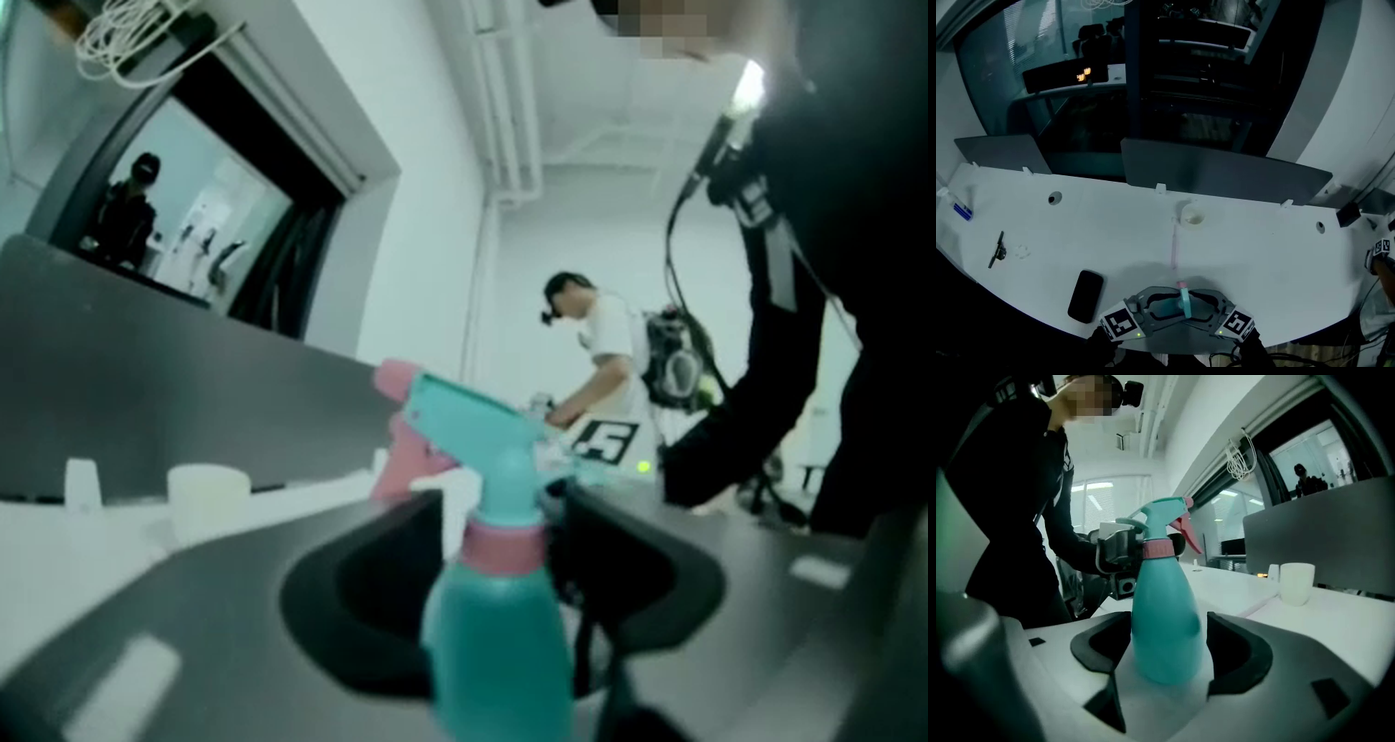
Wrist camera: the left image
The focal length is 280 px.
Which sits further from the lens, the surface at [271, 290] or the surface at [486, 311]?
surface at [486, 311]

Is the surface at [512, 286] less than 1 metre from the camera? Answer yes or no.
No.

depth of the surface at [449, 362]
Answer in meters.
1.6

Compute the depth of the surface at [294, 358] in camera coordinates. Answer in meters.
0.4

